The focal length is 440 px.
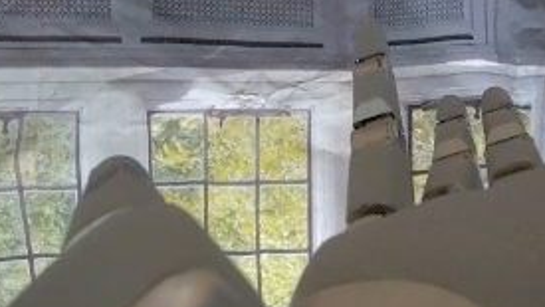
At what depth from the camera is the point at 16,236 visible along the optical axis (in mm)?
538

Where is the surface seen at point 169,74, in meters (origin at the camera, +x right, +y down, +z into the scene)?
(-0.101, -0.078, 0.493)

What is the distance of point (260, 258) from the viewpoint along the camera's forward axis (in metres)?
0.508

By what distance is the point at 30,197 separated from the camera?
0.523m

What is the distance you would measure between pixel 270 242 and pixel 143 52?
22.7 centimetres

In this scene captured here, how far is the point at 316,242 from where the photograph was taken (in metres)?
0.496

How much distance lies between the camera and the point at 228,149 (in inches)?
19.60

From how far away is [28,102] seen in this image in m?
0.511

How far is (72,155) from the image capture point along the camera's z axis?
510 mm

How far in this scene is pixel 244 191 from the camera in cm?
49.9

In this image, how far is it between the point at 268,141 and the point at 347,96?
9.7 centimetres

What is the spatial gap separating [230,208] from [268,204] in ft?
0.131

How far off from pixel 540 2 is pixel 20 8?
1.807ft

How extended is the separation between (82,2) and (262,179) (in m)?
0.249

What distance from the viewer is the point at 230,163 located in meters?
0.499

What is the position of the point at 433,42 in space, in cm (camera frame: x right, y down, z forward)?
(18.6, -11.7, 47.6)

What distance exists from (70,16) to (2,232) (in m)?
0.213

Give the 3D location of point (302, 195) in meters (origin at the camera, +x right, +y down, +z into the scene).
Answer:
(0.036, 0.040, 0.491)
